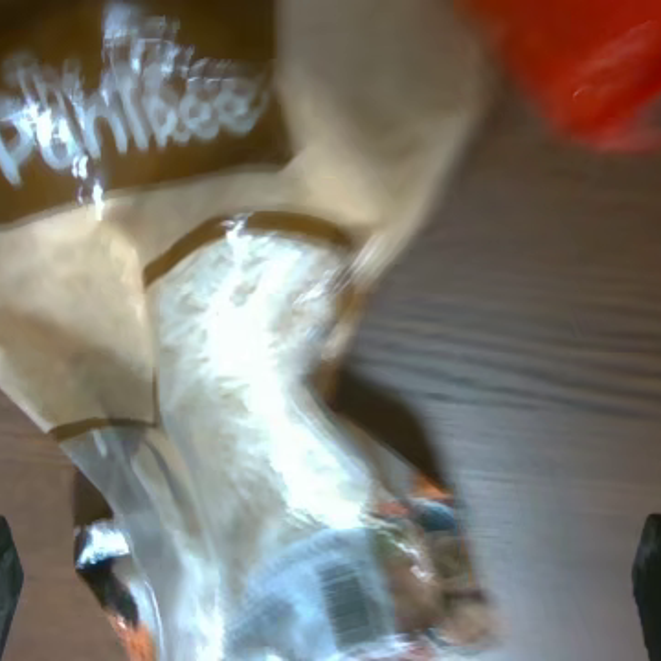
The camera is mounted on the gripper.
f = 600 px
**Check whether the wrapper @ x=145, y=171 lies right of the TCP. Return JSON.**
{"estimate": false}

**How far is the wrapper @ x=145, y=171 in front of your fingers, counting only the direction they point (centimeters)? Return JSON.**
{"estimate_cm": 4.6}

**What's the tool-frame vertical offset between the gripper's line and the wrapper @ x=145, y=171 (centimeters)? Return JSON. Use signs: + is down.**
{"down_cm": -5.1}

